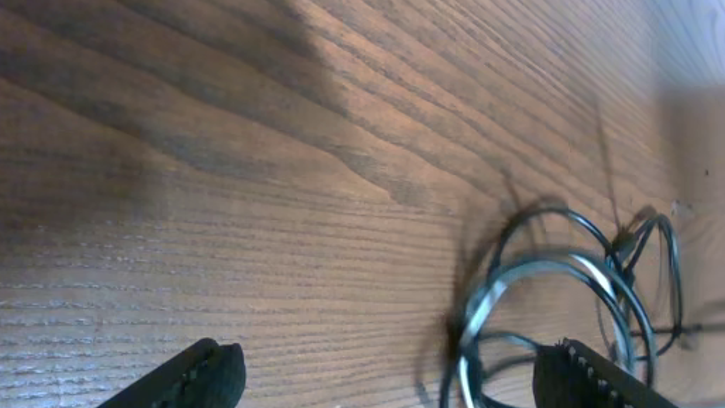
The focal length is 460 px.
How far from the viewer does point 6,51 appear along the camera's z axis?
11.2 centimetres

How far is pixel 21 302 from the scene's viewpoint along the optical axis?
117mm

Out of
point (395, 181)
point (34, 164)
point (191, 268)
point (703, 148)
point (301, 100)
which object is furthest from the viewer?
point (703, 148)

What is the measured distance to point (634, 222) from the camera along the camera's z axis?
37.7cm

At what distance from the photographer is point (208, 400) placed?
0.290 feet

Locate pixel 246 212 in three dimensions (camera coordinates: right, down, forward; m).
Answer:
(-0.038, 0.003, 0.153)

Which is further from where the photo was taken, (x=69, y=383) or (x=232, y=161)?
(x=232, y=161)

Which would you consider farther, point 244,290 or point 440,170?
point 440,170

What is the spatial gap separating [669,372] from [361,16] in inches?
20.43

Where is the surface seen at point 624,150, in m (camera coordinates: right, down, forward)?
(0.210, -0.043, 0.353)

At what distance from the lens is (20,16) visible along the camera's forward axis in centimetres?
11.3

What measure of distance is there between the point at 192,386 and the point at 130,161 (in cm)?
7.3

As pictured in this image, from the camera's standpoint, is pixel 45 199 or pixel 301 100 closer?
pixel 45 199

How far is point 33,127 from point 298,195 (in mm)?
77

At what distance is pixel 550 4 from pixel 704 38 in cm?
35.7

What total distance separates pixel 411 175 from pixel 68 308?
0.429 feet

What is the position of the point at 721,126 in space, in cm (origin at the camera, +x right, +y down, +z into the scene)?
(46.7, -10.1, 56.1)

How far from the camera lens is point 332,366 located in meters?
0.180

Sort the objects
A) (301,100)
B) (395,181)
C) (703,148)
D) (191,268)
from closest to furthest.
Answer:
(191,268) < (301,100) < (395,181) < (703,148)

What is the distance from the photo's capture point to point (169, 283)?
139 mm

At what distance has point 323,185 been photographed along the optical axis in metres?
0.171

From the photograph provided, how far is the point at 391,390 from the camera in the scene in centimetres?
20.1

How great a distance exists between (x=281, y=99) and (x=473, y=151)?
10.9 centimetres
